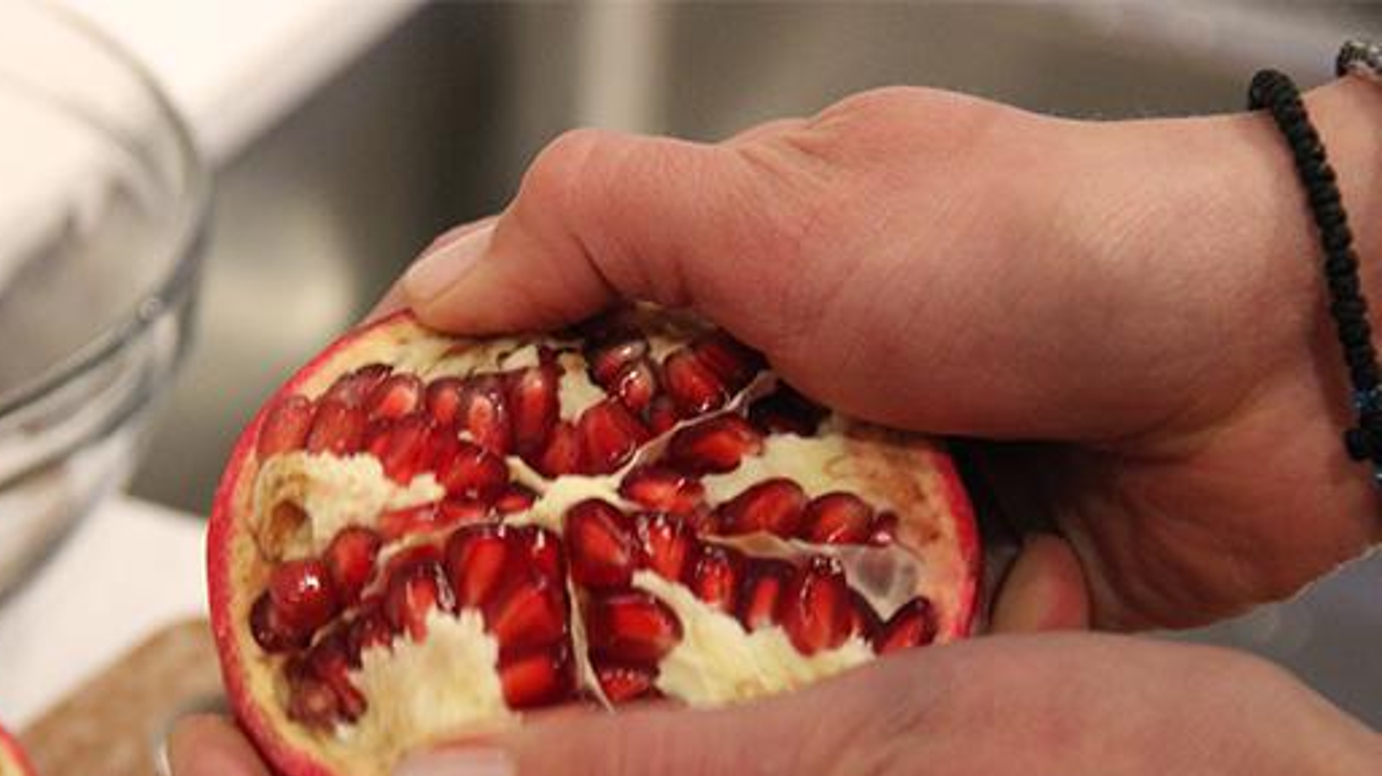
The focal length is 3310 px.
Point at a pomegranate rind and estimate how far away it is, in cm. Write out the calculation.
Location: (246, 580)
Edge pixels: (214, 618), (973, 510)
Size in the image = sqrt((973 - 214)^2 + (618 - 510)^2) = 767 px
True size ≈ 9.2 cm
Distance = focal length * true size / size in the image = 3310 * 9.2 / 767 = 39.7 cm
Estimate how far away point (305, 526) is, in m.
0.401
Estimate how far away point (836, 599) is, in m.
0.390
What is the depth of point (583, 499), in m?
0.395
